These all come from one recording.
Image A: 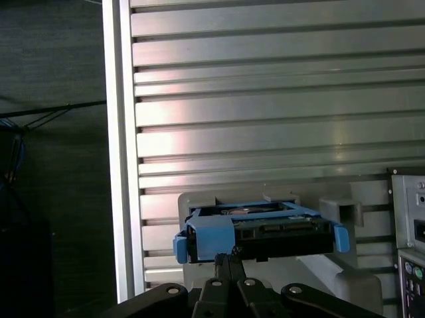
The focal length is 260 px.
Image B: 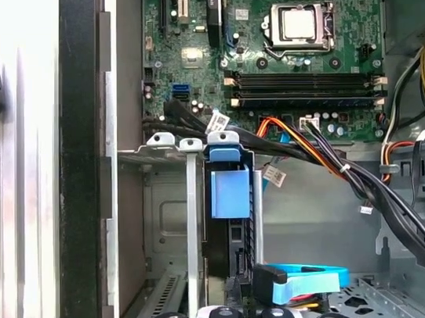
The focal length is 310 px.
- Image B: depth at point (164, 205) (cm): 32.1
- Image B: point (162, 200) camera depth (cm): 32.2
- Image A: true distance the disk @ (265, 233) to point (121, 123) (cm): 24.4
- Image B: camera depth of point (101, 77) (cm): 16.1
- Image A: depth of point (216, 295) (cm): 10.0
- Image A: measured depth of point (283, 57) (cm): 33.8
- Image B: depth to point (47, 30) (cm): 34.0
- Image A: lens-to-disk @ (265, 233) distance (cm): 18.1
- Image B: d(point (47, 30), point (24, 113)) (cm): 9.2
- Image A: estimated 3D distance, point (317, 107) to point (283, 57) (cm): 7.7
